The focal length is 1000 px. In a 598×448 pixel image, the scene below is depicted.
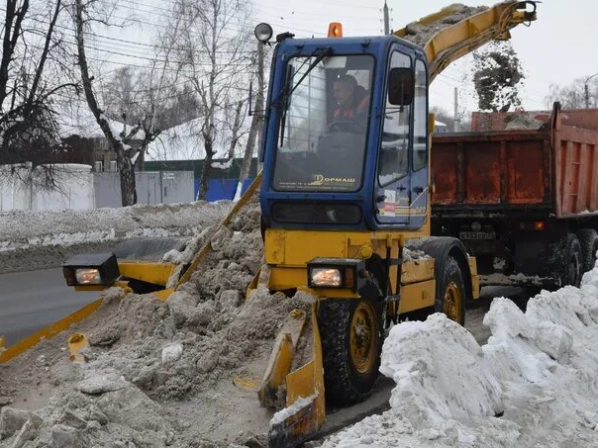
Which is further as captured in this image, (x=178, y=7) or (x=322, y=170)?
(x=178, y=7)

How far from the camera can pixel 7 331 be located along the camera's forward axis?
36.4 feet

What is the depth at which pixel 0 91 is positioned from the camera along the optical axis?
23541mm

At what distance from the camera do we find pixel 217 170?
45317mm

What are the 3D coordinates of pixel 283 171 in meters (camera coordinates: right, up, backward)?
(-0.13, 0.43, -8.19)

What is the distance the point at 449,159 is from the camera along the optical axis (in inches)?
533

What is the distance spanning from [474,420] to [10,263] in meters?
15.3

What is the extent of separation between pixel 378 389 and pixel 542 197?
5533mm

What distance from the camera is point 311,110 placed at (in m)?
8.26

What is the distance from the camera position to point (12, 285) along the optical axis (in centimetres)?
1631

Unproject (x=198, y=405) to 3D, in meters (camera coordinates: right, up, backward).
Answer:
(-0.69, -1.26, -6.86)

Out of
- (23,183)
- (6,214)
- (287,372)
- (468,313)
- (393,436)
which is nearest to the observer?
(393,436)

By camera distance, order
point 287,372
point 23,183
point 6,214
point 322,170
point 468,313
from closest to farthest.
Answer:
point 287,372, point 322,170, point 468,313, point 6,214, point 23,183

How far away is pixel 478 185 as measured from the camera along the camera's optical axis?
526 inches

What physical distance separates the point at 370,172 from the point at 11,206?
1053 inches

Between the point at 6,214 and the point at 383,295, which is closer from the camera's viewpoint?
the point at 383,295

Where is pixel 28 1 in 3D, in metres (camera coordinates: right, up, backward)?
(-6.54, 5.39, -23.94)

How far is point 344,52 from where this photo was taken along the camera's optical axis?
8.20 meters

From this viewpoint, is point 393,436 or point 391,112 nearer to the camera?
point 393,436

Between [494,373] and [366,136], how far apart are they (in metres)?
2.21

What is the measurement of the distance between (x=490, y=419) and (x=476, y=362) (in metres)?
0.58

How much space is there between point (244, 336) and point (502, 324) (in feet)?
6.75

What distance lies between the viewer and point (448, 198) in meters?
13.5
